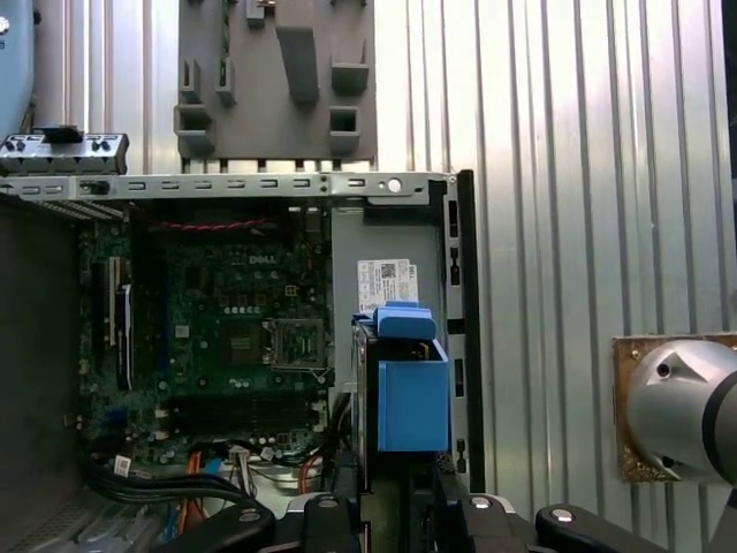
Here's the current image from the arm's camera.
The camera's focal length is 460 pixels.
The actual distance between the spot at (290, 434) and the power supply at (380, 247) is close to 0.234 m.
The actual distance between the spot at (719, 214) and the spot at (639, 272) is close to 0.118 m.
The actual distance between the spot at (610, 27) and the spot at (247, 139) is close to 0.431 m.
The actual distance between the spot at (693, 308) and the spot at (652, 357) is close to 0.086 m.
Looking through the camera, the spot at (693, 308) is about 0.508 m away.
